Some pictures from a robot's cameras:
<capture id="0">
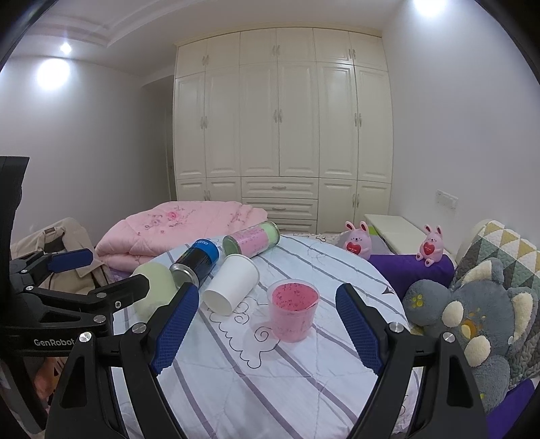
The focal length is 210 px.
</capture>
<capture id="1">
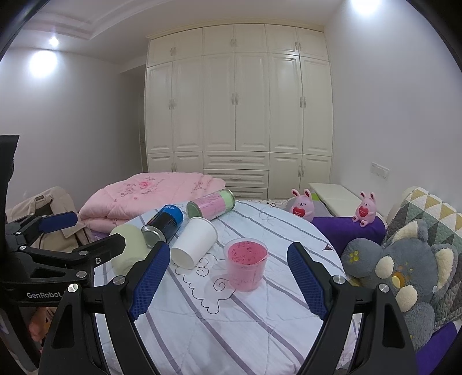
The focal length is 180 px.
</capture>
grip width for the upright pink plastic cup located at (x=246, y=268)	6 centimeters.
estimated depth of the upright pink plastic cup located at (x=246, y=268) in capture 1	22 centimeters.
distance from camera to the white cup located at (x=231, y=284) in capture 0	30 centimeters.
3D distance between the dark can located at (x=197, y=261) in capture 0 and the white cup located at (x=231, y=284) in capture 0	10 centimeters.
